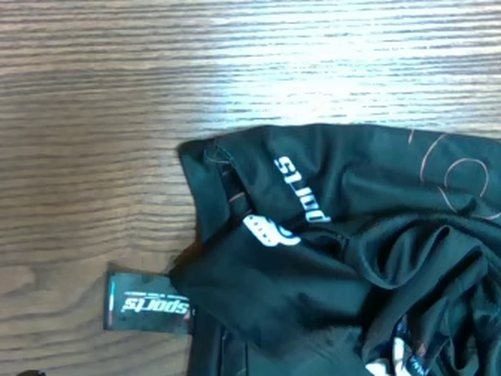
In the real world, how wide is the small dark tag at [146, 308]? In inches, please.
1.1 in
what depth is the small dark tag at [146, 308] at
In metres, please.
0.245 m
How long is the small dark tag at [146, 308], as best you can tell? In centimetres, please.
4.2 cm
